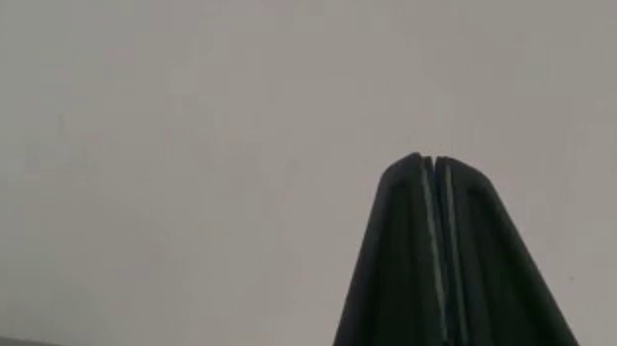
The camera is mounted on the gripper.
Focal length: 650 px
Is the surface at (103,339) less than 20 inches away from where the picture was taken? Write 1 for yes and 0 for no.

1

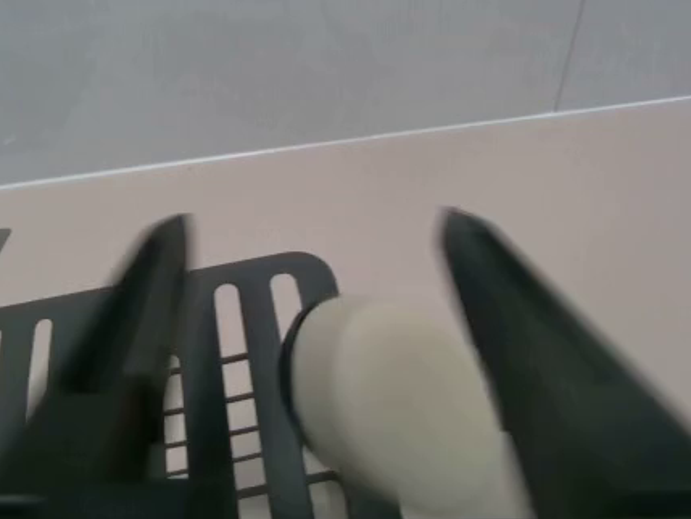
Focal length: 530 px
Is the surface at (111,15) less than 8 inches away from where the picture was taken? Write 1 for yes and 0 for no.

0

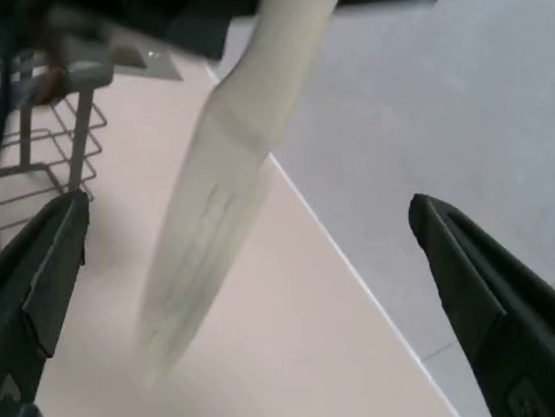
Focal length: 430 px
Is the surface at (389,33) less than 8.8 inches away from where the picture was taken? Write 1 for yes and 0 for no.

0

